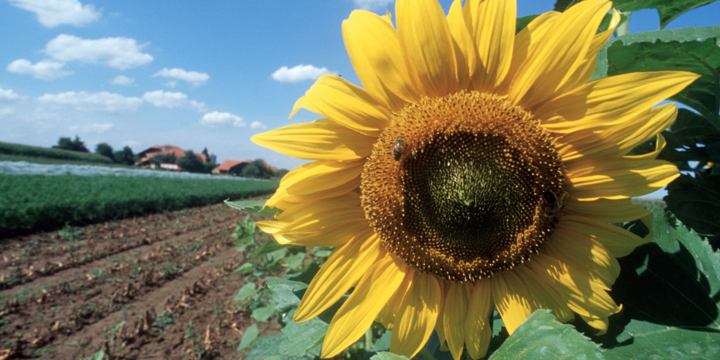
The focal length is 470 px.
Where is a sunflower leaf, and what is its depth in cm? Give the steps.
Position in the image: (670, 59)
Edges: (607, 43), (717, 76)
Span in pixels = √((717 - 607)² + (76 - 43)²) = 115 px
Actual span ≈ 7.4 cm
Distance = focal length × actual span / span in pixels = 470 × 7.4 / 115 = 30.2 cm
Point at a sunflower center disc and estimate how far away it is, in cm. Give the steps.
Position in the image: (463, 185)
Edges: (362, 191), (562, 180)
Span in pixels = √((562 - 362)² + (191 - 180)²) = 200 px
Actual span ≈ 13.9 cm
Distance = focal length × actual span / span in pixels = 470 × 13.9 / 200 = 32.7 cm
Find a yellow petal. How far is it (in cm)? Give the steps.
Position in the image: (611, 99)
Edges: (540, 118), (697, 76)
Span in pixels = √((697 - 540)² + (118 - 76)²) = 163 px
Actual span ≈ 9.5 cm
Distance = focal length × actual span / span in pixels = 470 × 9.5 / 163 = 27.4 cm
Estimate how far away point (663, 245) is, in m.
0.303
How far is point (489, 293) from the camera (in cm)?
32.5
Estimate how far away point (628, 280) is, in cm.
30.5
